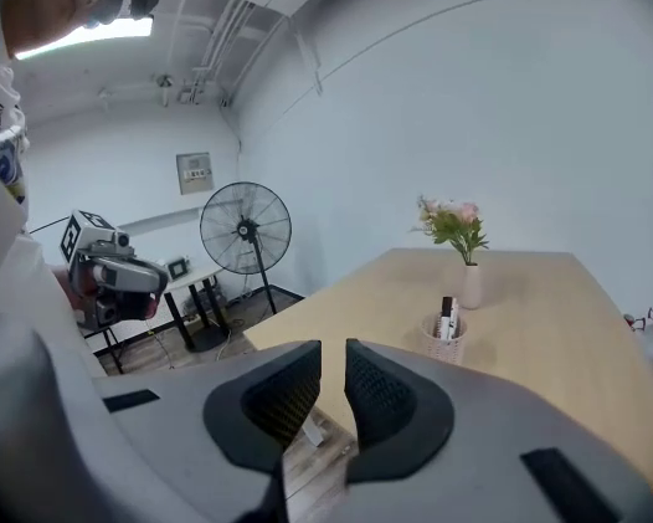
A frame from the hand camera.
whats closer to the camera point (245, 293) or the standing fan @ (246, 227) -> The standing fan @ (246, 227) is in front.
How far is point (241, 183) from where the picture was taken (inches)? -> I'd estimate 53.7 in.
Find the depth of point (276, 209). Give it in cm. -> 147.2 cm or so.
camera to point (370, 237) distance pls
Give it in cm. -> I'd estimate 127.8 cm.
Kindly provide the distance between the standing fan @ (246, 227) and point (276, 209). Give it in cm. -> They're about 28.7 cm apart.
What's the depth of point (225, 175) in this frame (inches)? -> Its depth is about 88.1 in.
